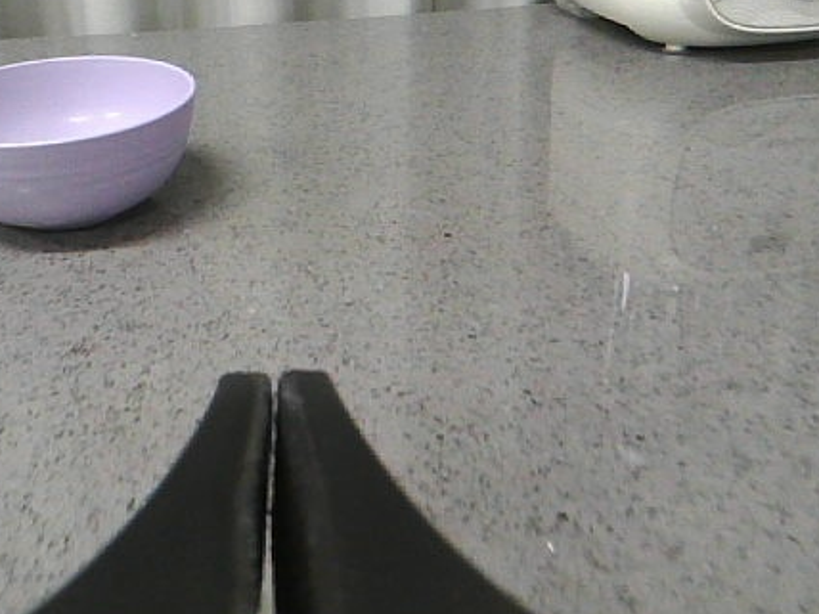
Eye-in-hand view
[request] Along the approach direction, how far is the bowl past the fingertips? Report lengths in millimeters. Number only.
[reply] 377
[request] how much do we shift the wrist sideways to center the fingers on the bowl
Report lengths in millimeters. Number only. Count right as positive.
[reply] -130
